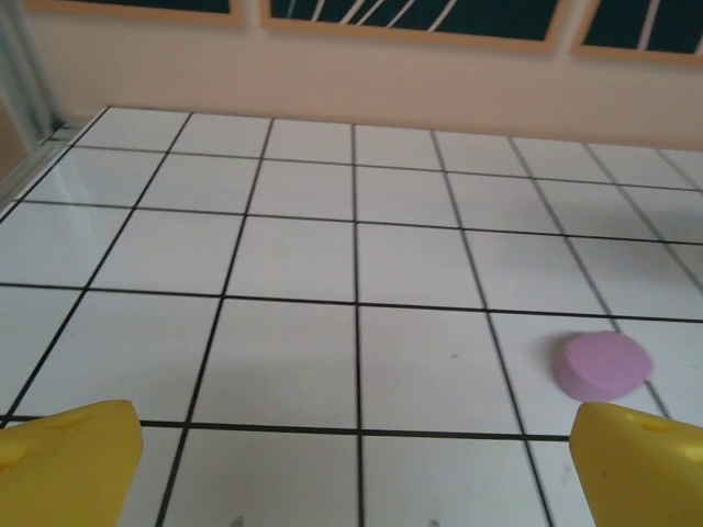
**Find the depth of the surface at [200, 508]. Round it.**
Looks like 22 cm.

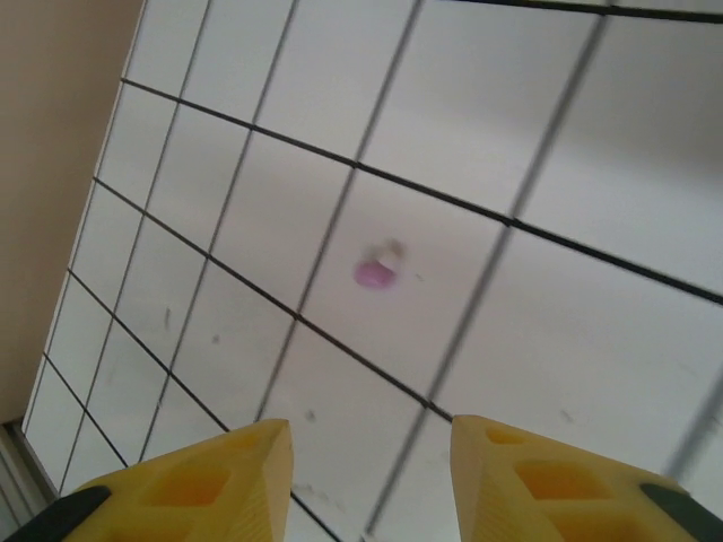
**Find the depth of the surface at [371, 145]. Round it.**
Looks like 26 cm.

